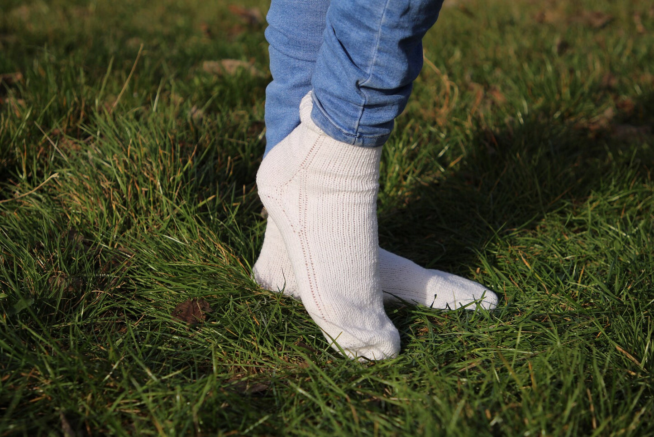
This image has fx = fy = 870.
Hey, which is nearer the camera, the rolled jeans cuff at pixel (344, 135) or point (177, 219)?
Answer: The rolled jeans cuff at pixel (344, 135)
How much distance separates the camera from the white knitted sock at pixel (331, 234)?
Answer: 86.5 cm
How far back from the lens is point (46, 262)?
Answer: 92.9 cm
Depth of point (301, 65) from the viewer?
Answer: 91.0 cm
Find the distance between point (530, 331) and the camera.
Answer: 90.2 cm
Estimate the true distance between the rolled jeans cuff at pixel (344, 135) and the white knitted sock at pixel (331, 234).
Answer: 10.6 cm
